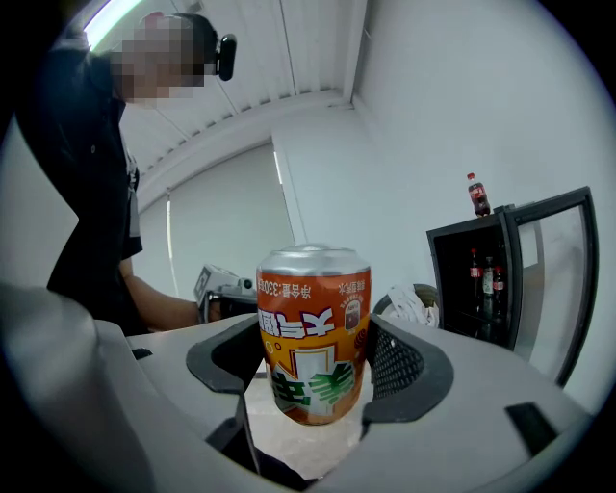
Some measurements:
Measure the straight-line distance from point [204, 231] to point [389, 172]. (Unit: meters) 2.15 metres
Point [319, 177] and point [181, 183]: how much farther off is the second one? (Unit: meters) 0.39 metres
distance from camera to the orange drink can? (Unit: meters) 0.06 metres
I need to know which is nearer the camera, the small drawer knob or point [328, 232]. No small drawer knob in view, so I can't say.
